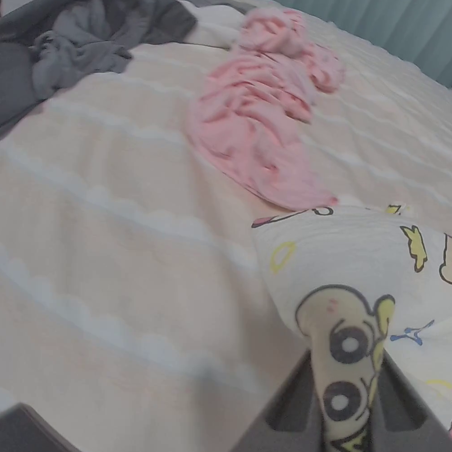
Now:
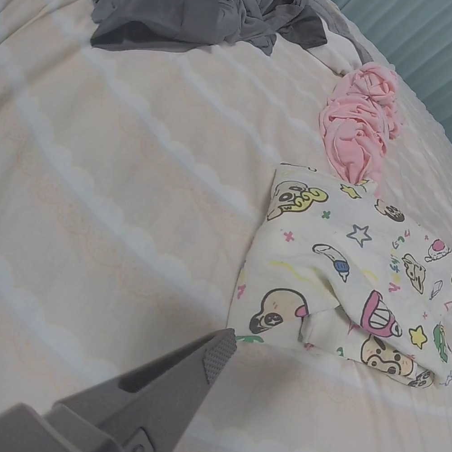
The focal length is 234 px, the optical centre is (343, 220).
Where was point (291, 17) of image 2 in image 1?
[148, 18]
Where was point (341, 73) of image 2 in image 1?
[232, 44]
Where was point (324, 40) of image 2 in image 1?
[193, 21]
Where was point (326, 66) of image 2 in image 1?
[211, 46]
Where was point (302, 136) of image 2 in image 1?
[151, 147]
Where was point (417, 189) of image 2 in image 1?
[388, 142]
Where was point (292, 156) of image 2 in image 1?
[129, 184]
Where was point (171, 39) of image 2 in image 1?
out of view
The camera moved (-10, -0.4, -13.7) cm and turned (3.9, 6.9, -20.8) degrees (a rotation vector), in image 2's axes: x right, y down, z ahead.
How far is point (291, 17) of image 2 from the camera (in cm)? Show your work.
Same point in image 1: (148, 18)
Lens distortion: too large to triangulate
Depth by eye ≈ 35.2 cm
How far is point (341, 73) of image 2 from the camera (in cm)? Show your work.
Same point in image 1: (232, 44)
Lens distortion: too large to triangulate
Depth by eye ≈ 45.6 cm
